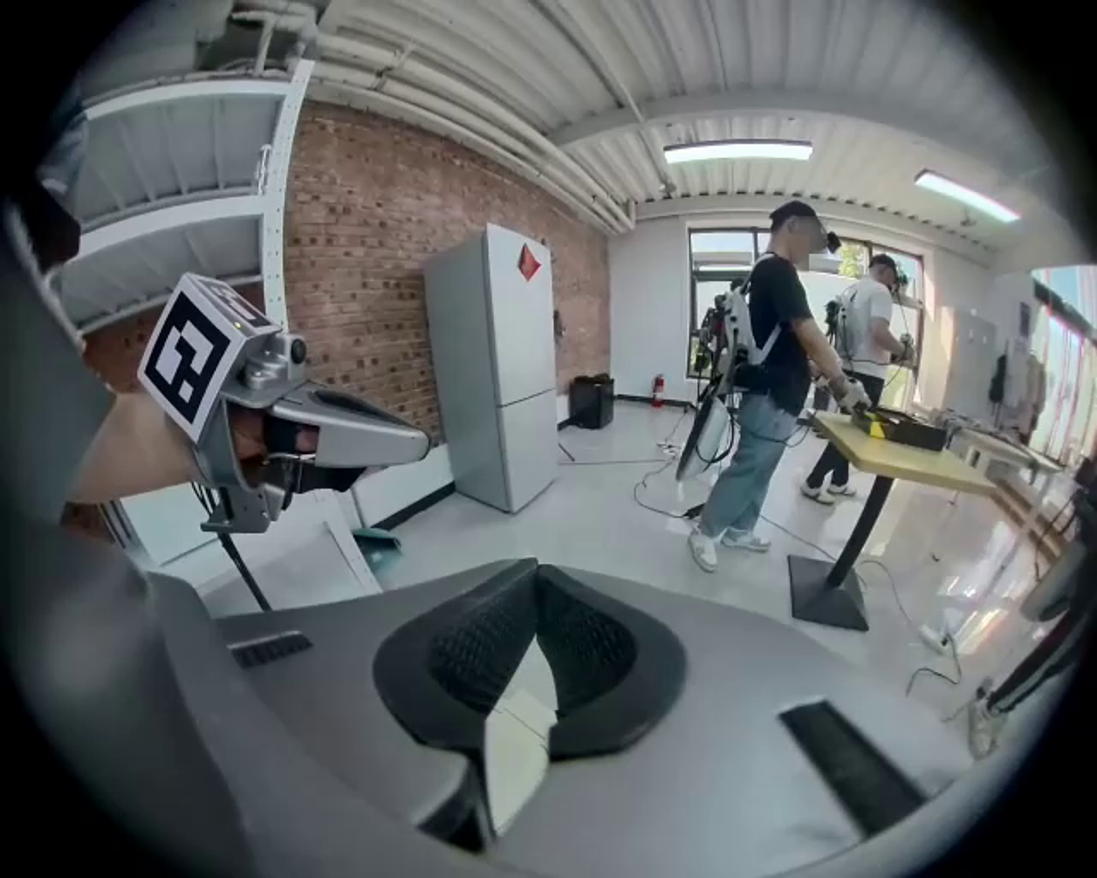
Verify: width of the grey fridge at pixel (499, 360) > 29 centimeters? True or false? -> True.
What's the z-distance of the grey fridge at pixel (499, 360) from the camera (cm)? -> 114.1 centimeters.
